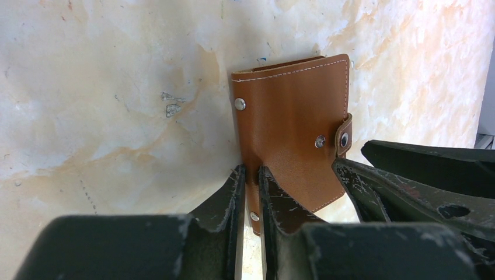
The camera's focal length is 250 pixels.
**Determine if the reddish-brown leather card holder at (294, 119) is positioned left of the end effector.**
no

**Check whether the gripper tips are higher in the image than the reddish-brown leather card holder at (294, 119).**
No.

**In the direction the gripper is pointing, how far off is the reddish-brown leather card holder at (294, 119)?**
Still 26 millimetres.

